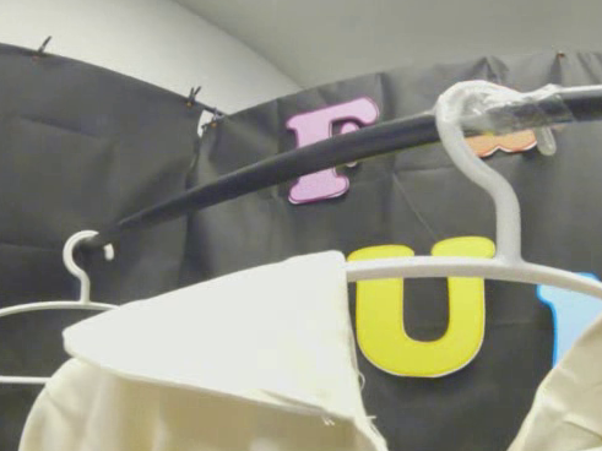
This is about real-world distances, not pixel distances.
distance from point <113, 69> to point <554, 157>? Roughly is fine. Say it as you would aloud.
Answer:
one hundred forty-four centimetres
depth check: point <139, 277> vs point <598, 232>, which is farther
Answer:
point <139, 277>
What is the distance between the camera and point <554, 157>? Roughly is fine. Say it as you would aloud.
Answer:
seventy-three centimetres
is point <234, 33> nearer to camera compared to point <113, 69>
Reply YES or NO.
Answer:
NO
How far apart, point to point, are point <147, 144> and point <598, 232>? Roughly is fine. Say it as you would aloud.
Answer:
one hundred twenty-nine centimetres
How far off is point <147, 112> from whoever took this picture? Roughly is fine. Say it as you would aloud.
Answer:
one hundred twenty-seven centimetres
